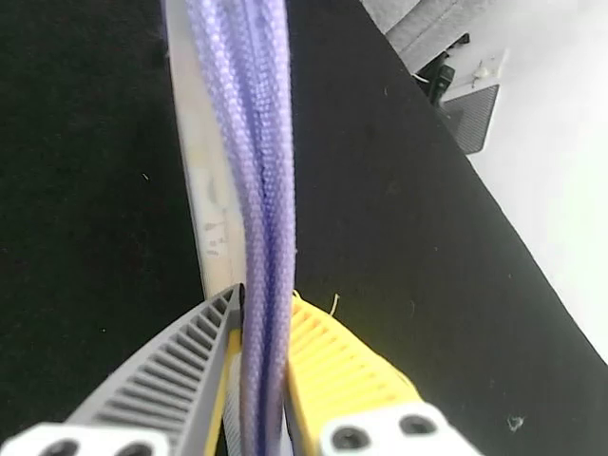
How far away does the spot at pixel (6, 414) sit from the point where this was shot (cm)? Approx. 17.4 cm
